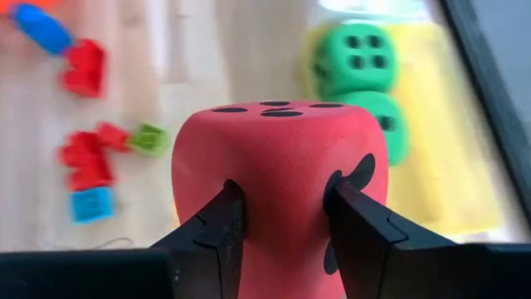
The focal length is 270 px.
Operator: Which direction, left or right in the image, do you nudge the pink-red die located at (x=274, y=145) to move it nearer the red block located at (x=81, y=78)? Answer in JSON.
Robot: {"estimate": "left"}
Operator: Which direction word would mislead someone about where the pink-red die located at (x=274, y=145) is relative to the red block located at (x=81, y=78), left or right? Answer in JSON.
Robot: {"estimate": "left"}
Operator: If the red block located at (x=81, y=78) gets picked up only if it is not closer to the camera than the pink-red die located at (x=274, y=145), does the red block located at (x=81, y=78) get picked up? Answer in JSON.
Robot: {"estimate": "yes"}
